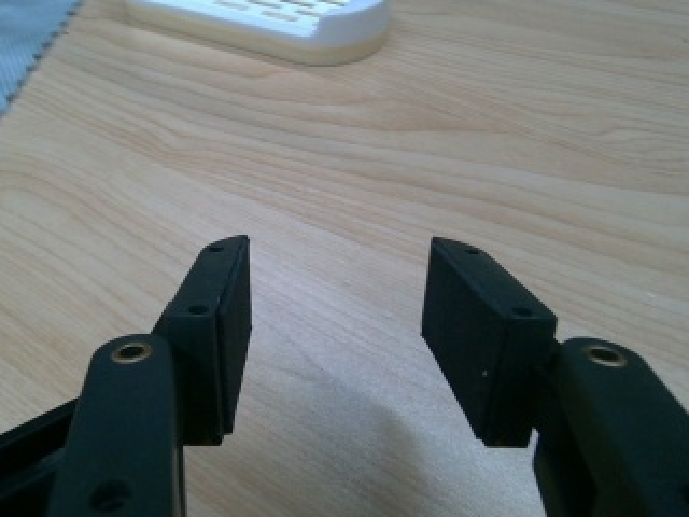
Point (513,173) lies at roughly 19 cm from the camera.
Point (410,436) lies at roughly 12 cm from the camera.
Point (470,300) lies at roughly 9 cm from the camera.
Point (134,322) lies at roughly 14 cm from the camera.
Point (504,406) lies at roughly 8 cm from the camera.
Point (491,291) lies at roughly 8 cm from the camera.
